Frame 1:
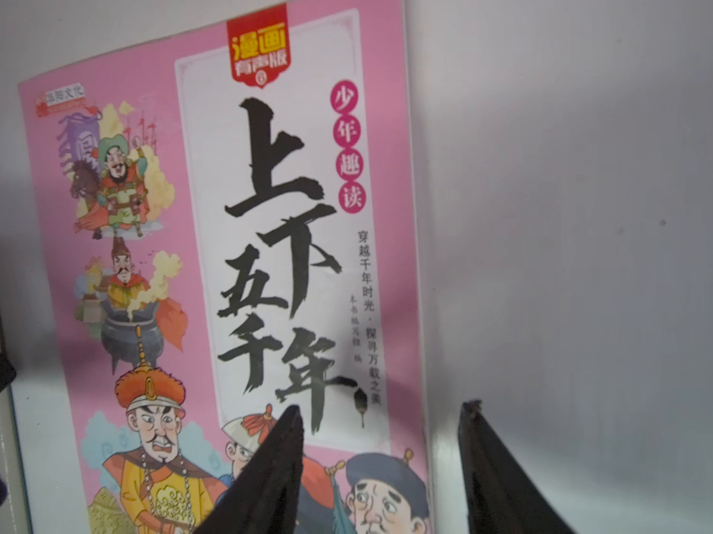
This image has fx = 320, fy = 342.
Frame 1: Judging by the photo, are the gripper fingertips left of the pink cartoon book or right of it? Right.
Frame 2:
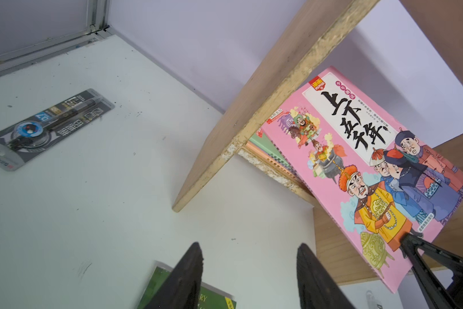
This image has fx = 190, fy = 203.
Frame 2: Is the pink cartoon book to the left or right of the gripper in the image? Right.
